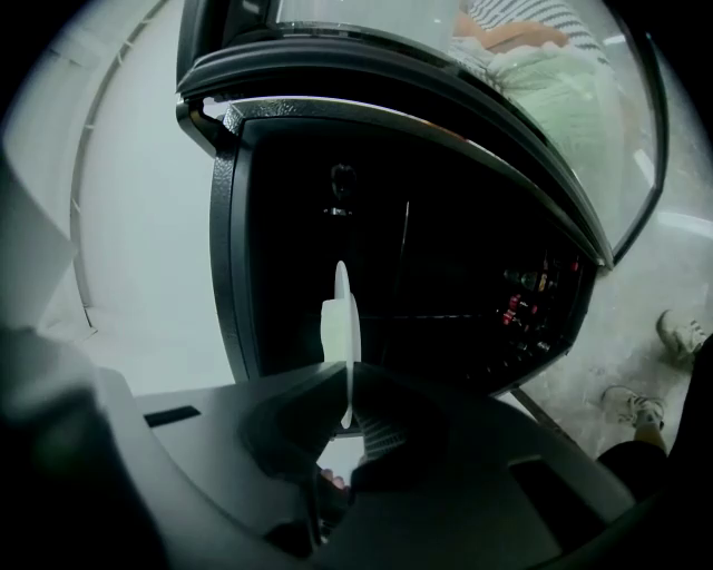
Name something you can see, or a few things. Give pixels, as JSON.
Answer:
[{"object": "plate", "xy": [341, 316]}]

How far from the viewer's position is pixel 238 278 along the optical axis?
11.2 centimetres

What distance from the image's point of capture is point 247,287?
0.382 ft

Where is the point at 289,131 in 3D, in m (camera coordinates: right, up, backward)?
(-0.047, 0.105, -0.089)

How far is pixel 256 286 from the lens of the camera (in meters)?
0.134

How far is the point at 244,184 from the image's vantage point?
0.096 m

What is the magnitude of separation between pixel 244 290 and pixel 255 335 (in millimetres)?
43

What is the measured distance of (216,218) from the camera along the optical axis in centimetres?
9.7

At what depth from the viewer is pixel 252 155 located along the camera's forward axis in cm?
9.0

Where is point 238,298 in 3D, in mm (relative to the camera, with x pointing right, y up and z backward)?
(-92, -12, -116)

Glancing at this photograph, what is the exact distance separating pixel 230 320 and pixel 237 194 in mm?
99

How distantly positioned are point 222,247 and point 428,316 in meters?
0.540

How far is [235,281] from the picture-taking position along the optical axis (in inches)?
4.42

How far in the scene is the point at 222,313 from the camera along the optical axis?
116 mm
